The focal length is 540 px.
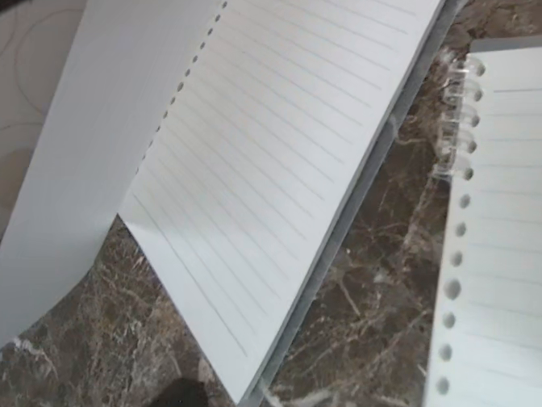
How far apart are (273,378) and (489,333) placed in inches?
4.17

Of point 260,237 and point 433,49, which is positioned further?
point 260,237

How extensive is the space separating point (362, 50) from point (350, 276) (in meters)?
0.100

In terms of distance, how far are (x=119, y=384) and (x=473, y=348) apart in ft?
0.726

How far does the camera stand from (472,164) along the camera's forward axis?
19.5 cm

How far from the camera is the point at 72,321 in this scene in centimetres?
40.8

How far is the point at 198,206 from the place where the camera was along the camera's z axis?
1.081 feet

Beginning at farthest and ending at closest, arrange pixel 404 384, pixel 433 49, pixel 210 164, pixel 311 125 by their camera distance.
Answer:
pixel 210 164 > pixel 311 125 > pixel 433 49 > pixel 404 384

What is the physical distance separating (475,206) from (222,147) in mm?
172

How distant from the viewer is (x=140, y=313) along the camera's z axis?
1.144 ft

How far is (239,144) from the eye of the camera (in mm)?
314

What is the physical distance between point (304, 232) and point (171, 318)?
10.2 cm

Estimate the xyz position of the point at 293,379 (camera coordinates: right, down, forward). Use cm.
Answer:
(1.2, 6.6, 24.6)

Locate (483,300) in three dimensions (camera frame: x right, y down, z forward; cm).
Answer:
(7.3, 3.2, 18.3)

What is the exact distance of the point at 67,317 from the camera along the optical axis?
0.415 meters

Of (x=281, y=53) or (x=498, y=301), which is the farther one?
(x=281, y=53)

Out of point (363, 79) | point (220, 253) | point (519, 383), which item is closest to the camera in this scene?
point (519, 383)

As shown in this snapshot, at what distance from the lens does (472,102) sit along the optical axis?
0.654 feet

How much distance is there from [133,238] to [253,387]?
5.85 inches

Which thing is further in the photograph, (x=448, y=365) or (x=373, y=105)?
(x=373, y=105)

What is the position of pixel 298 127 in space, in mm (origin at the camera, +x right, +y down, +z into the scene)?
(15, -36, 278)

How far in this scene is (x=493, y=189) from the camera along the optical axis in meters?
0.187

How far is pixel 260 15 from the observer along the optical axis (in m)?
0.332
